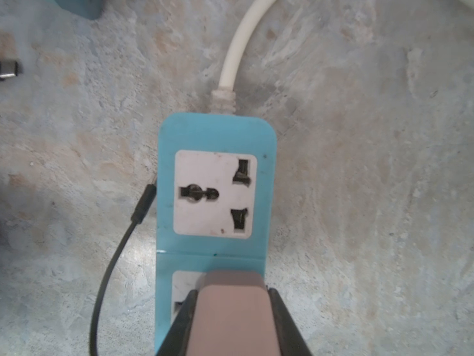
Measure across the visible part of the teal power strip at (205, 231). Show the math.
True size ≈ 4.6 cm
Opposite edges: (156, 231), (268, 233)
Apparent size = sqrt((268 - 156)^2 + (233 - 231)^2) = 112 px
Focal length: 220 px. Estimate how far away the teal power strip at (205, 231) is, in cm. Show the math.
Distance from the camera = focal length * true size / apparent size = 220 * 4.6 / 112 = 9.0 cm
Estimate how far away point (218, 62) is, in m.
0.114
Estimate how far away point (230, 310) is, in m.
0.070
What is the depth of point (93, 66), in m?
0.111
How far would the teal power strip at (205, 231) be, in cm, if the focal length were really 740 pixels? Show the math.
Distance from the camera = focal length * true size / apparent size = 740 * 4.6 / 112 = 30.4 cm
